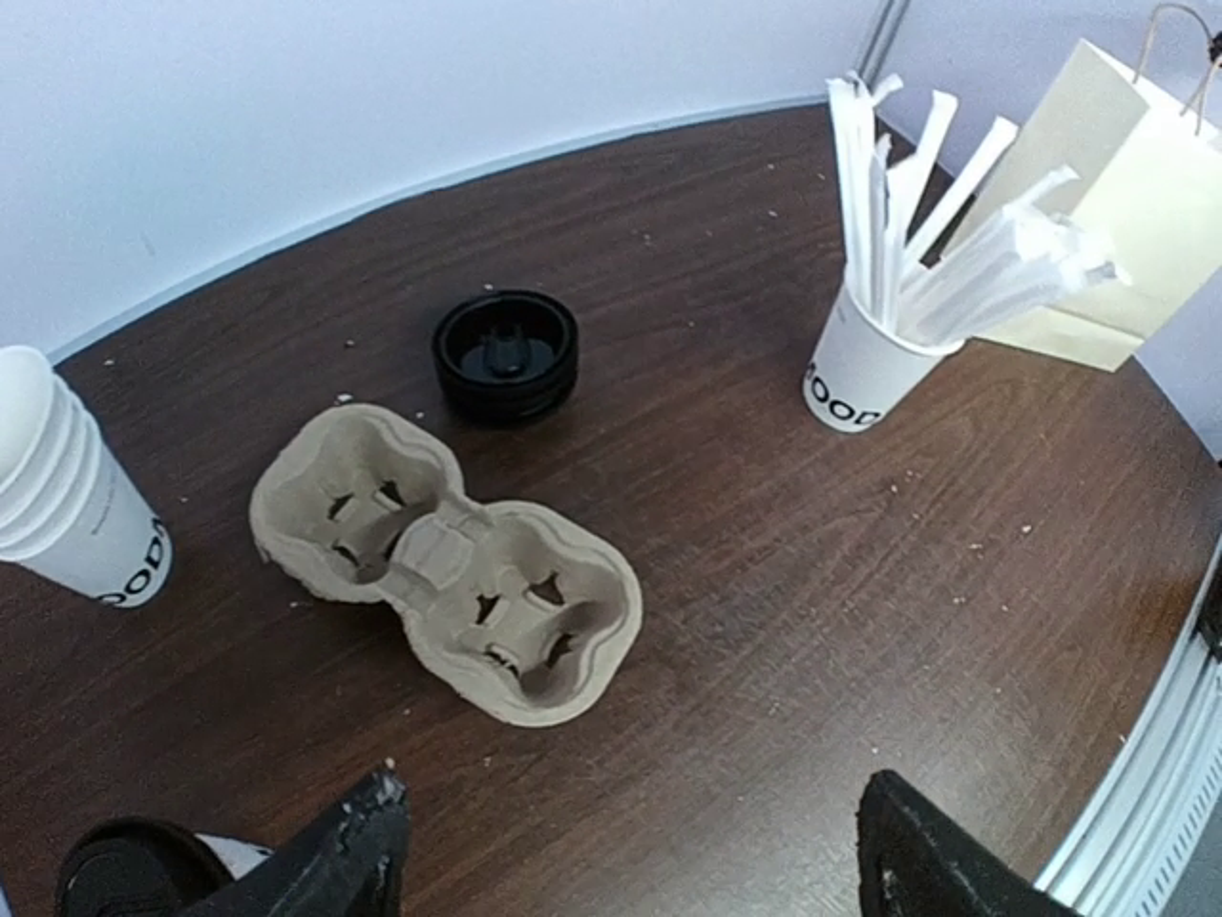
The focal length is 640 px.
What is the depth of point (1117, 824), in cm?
32.3
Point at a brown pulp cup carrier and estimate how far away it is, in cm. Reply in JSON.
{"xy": [516, 602], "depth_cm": 34.8}
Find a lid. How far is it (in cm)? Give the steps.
Pixel: (506, 344)
Edge pixels: (434, 357), (577, 357)
Size in the image = 577 - 434 = 143 px
Physical size ≈ 8.6 cm
Distance from the camera = focal length · physical size / size in the image = 640 · 8.6 / 143 = 38.5 cm
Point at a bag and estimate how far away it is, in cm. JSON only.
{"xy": [1142, 153], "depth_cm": 32.8}
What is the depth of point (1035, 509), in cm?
44.3
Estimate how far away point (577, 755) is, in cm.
31.5
